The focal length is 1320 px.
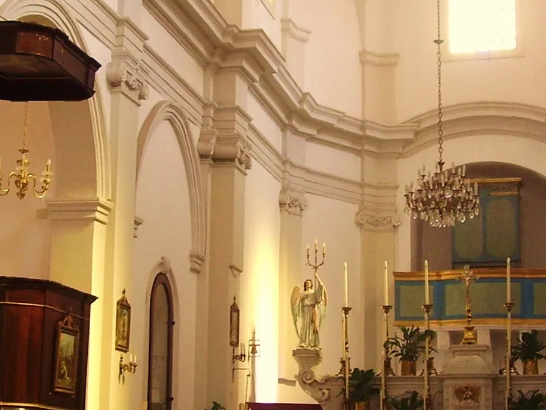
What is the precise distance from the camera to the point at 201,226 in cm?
1634

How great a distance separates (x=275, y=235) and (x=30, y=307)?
11.0m

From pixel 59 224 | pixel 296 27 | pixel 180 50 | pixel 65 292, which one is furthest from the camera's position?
pixel 296 27

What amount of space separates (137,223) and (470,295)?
6980 mm

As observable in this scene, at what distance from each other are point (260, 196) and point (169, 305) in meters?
3.61

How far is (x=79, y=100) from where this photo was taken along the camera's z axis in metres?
10.7

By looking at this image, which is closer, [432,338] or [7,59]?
[7,59]

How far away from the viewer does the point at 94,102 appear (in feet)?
40.6

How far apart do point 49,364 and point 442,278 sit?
1224 centimetres

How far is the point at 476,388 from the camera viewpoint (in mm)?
15838

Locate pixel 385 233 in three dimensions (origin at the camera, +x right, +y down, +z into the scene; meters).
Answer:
(1.85, 0.47, 21.79)

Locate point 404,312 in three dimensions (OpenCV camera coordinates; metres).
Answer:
(2.01, 1.63, 20.28)

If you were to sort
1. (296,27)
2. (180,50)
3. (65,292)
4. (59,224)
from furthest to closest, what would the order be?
(296,27)
(180,50)
(59,224)
(65,292)

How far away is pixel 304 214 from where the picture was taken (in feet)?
67.2

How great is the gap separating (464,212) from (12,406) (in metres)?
8.62

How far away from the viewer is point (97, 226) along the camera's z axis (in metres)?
12.5

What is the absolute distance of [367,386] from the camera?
16.3m

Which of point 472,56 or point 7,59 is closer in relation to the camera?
point 7,59

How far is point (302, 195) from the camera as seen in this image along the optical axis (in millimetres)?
20381

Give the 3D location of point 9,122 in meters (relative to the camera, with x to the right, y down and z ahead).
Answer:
(-2.54, -0.80, 12.77)

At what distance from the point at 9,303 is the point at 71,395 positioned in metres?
1.07

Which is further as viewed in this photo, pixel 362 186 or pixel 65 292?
pixel 362 186

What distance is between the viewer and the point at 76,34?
40.2ft
